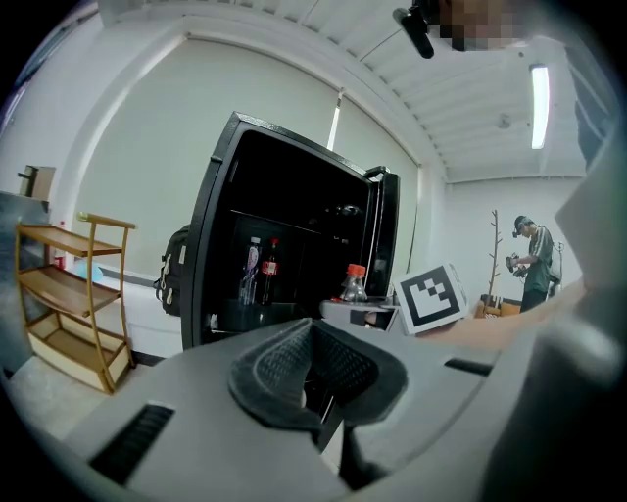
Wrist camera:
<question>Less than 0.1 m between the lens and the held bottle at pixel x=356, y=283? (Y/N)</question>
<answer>N.</answer>
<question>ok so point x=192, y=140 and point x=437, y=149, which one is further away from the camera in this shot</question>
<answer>Point x=437, y=149.</answer>
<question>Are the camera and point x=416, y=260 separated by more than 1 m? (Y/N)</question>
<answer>Y.</answer>
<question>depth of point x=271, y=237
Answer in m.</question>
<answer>0.556 m.</answer>
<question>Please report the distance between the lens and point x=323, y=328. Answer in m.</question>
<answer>0.093 m.</answer>
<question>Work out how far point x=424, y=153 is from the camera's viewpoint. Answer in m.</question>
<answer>1.841 m.</answer>
